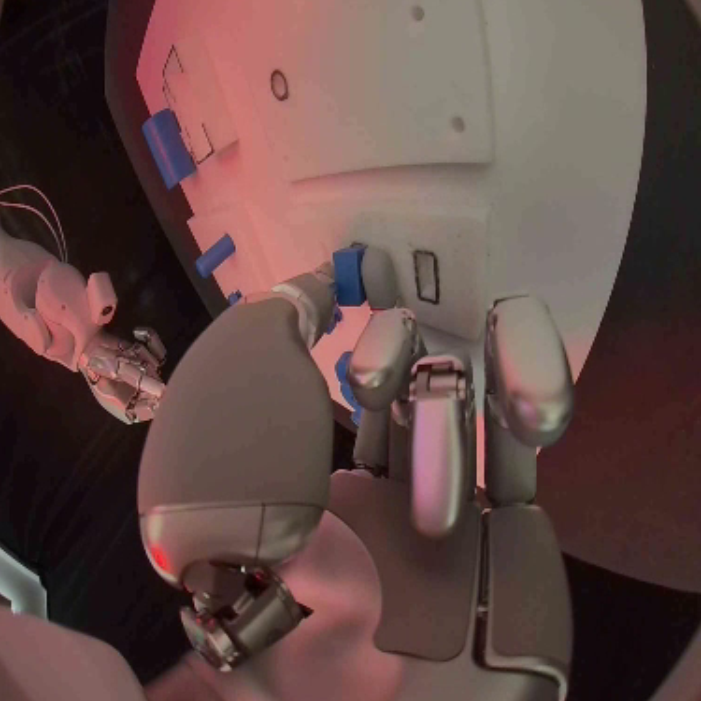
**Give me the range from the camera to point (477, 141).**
It's about 0.066 m away.

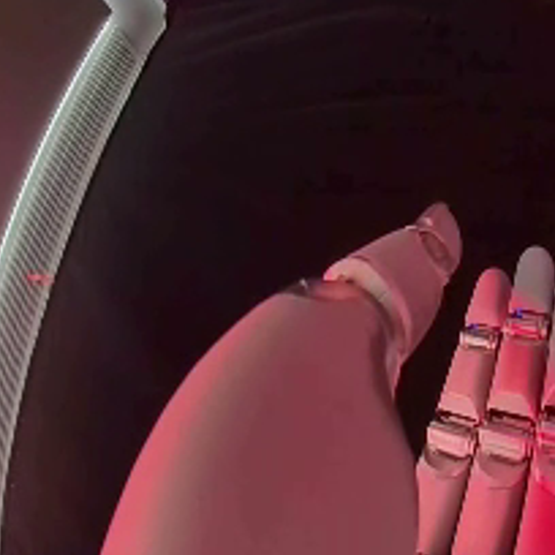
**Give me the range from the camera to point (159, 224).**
It's about 1.038 m away.

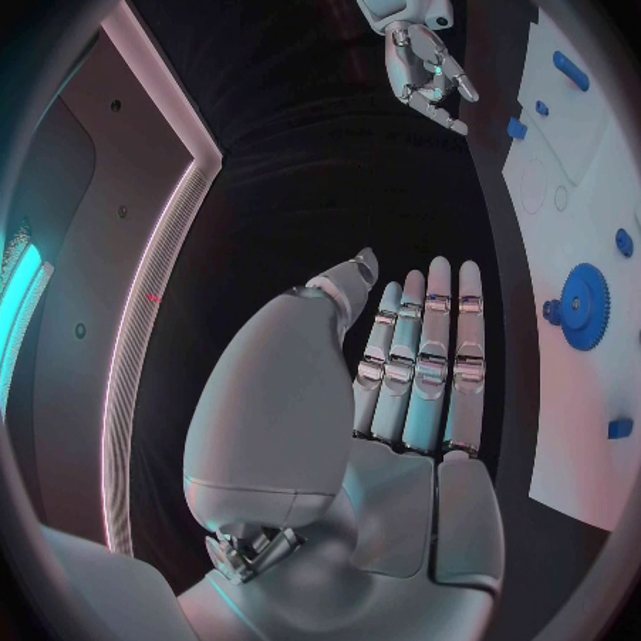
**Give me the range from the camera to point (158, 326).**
It's about 1.001 m away.

